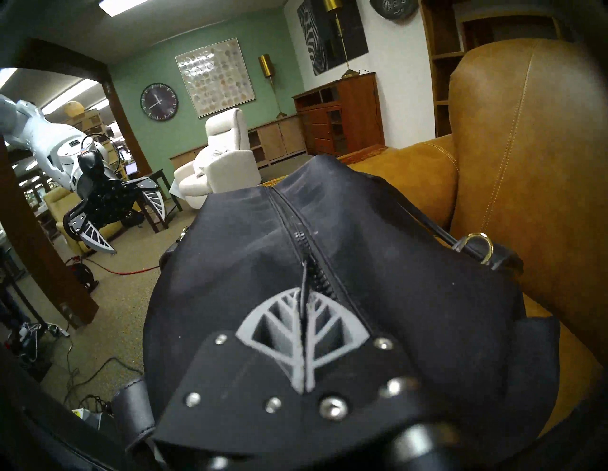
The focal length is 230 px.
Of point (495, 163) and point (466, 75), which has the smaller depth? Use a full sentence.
Of point (466, 75) and point (495, 163), the one nearer the lens is point (495, 163).

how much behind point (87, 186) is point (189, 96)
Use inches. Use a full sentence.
The depth gap between point (87, 186) and the farther point (189, 96) is 129 inches.

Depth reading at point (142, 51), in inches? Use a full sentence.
Measured from the camera, point (142, 51) is 121 inches away.

